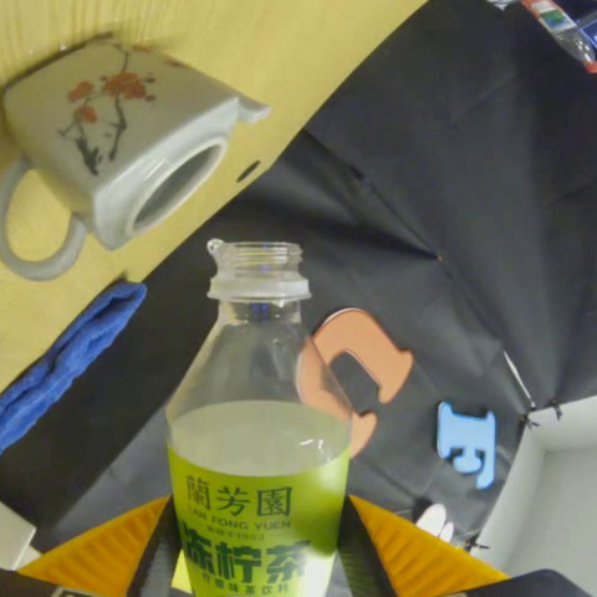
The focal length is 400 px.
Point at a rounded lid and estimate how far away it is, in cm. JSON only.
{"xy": [256, 264], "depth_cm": 11.9}
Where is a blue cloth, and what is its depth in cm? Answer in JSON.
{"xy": [13, 413], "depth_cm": 38.7}
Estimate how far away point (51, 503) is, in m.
0.57
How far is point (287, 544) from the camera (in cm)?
10.8
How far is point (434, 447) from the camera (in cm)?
105.9
